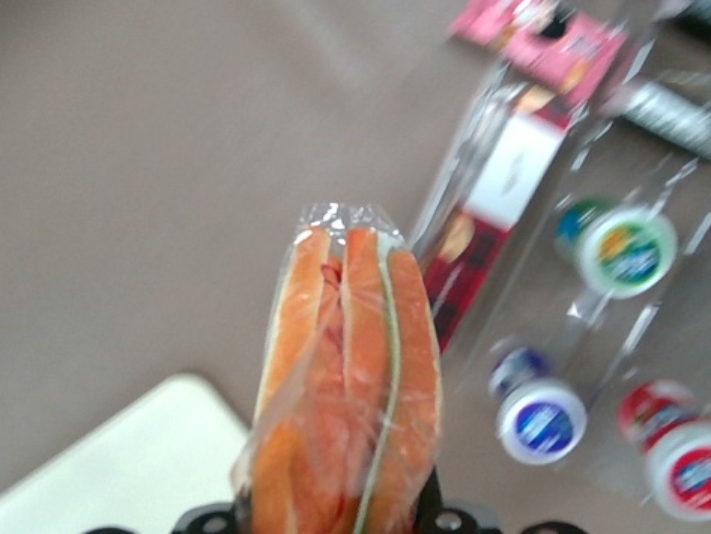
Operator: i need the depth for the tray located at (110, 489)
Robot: 0.649m.
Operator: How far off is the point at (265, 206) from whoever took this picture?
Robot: 0.556m.
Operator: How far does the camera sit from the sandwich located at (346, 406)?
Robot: 0.139m.
